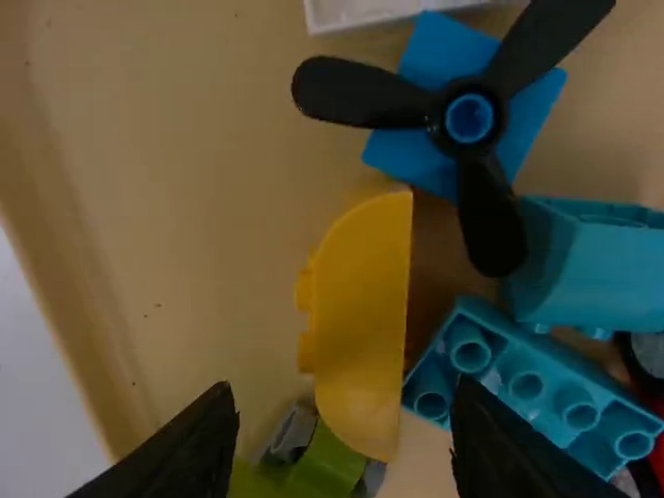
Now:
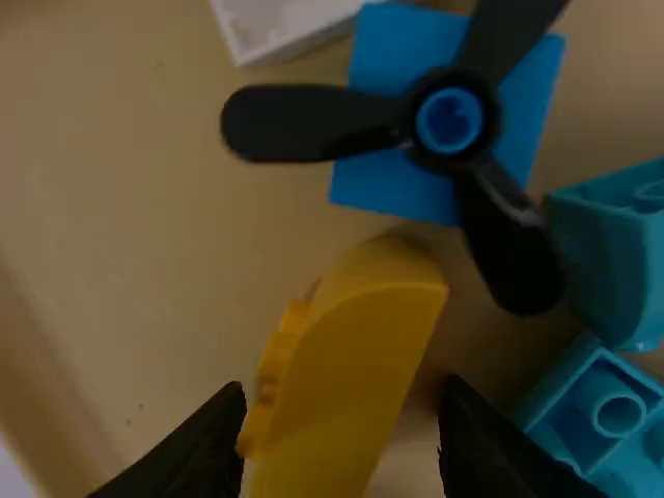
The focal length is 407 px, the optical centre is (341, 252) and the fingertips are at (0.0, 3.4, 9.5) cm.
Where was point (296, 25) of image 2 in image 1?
[364, 12]
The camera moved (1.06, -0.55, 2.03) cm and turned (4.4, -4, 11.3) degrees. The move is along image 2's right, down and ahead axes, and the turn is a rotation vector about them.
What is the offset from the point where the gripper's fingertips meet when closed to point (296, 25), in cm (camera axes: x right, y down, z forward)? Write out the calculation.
Match in image 1: (364, 12)
Lens distortion: small
With the camera's turn undone = (364, 12) rotated by (-4.4, 4, -11.3) degrees = (348, 49)
Disparity in x = 348 − 296 = 52 px
Pixels from centre = 348 − 341 = 7 px
Depth = (focal length × move right − pixels from centre × move ahead) / disparity = (407 × 1.06 − 7 × 2.03) / 52 = (431.42 − 14.21) / 52 = 417.21 / 52 = 8.0 cm
Right of the camera = (x − centre x) × depth / focal length = (296 − 341) × 8.0 / 407 = -0.9 cm
Down from the camera = (y − centre y) × depth / focal length = (25 − 252) × 8.0 / 407 = -4.5 cm
From the fingertips = (right, down, depth) − fingertips = (-0.9, -4.5, 8.0) − (0.0, 3.4, 9.5) = (-0.9, -7.9, -1.5) cm
Between the fingers? no
